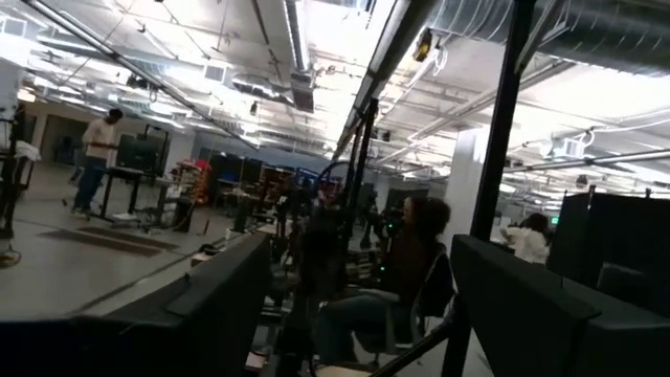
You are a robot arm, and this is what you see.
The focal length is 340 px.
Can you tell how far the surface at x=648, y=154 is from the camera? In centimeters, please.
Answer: 428.2 centimeters
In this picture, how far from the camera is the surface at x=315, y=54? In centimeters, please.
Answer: 412.8 centimeters
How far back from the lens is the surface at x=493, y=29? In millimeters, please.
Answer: 2417 millimeters
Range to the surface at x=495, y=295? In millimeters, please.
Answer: 81 millimeters
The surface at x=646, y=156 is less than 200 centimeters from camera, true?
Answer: no
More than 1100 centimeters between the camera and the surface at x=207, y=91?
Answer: no
